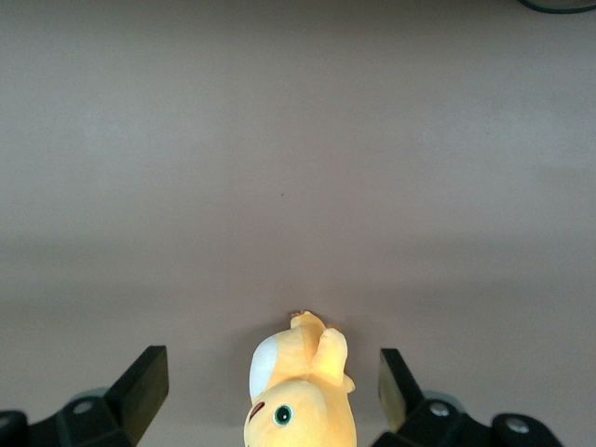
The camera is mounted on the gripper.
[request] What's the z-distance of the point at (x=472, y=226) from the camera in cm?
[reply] 53.3
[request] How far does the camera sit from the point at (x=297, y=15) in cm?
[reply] 50.4
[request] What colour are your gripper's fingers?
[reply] They are black.
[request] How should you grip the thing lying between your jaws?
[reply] Close the jaws gently around its body, since it is soft and will squash.
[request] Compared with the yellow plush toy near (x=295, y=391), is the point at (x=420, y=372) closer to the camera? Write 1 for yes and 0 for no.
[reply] 0
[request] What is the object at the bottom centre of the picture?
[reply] It is a soft plush toy animal.
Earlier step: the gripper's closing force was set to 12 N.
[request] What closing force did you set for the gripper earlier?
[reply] 12 N
